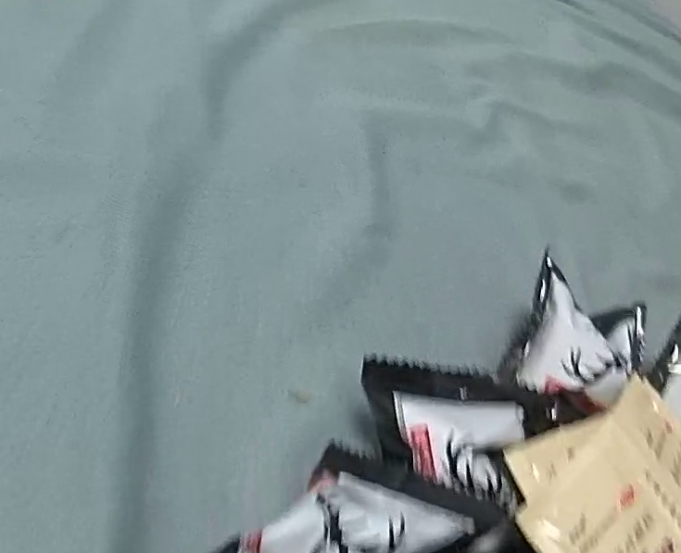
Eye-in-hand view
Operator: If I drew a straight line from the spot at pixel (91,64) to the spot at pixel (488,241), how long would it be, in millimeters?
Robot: Approximately 188 mm.
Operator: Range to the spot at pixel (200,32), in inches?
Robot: Around 10.4 in.
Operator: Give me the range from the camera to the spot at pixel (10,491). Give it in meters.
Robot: About 0.124 m from the camera.
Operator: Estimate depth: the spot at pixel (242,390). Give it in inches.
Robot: 6.4 in from the camera.
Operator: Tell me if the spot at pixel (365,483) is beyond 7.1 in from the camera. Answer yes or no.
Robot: no
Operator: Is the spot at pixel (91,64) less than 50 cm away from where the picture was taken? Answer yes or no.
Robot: yes
